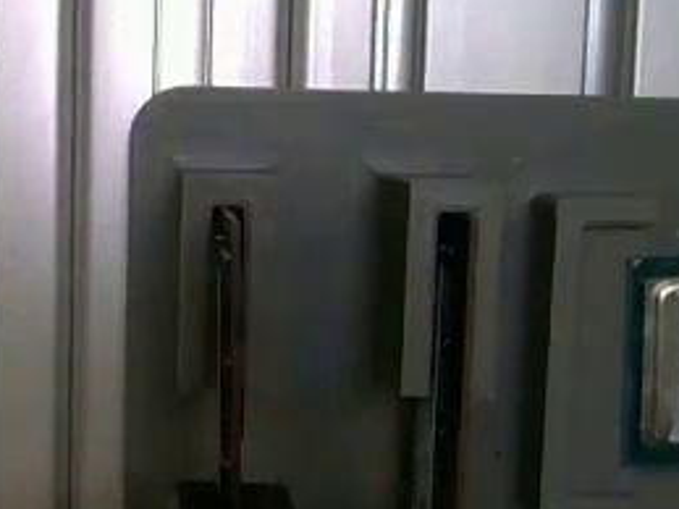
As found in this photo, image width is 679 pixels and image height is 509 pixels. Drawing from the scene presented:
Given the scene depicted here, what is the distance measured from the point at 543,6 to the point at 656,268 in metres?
0.051

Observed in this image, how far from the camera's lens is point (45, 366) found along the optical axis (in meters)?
0.190

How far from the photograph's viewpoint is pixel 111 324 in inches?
7.47

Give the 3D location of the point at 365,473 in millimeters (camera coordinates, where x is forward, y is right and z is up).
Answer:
(194, 4, -40)

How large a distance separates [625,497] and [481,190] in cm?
6.4

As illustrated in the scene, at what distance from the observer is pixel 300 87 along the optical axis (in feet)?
0.624

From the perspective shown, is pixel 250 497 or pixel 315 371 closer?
pixel 250 497

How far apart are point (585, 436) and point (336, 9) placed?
0.088 meters

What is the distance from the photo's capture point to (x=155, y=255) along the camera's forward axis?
18.4cm

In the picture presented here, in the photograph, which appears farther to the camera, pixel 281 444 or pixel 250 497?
pixel 281 444

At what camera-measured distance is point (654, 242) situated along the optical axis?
0.194m

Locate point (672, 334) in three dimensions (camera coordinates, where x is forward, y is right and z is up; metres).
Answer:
(0.188, 0.055, -0.013)

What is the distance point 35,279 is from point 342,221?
0.189ft

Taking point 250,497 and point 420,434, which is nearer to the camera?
point 250,497

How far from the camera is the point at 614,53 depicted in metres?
0.201

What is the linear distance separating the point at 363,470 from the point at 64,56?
0.093 metres

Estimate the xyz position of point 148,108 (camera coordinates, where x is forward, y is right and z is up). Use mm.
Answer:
(180, -34, 26)

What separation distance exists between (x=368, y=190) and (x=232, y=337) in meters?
0.036

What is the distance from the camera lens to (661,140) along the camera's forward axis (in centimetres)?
19.6

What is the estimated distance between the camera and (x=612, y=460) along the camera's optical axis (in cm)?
19.2

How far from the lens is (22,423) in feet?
0.623
